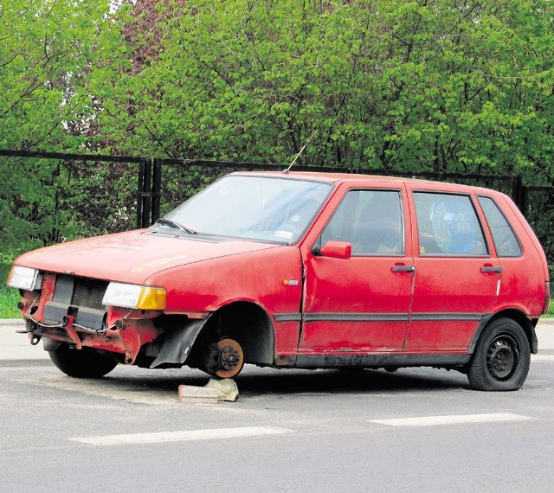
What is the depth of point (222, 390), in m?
9.820
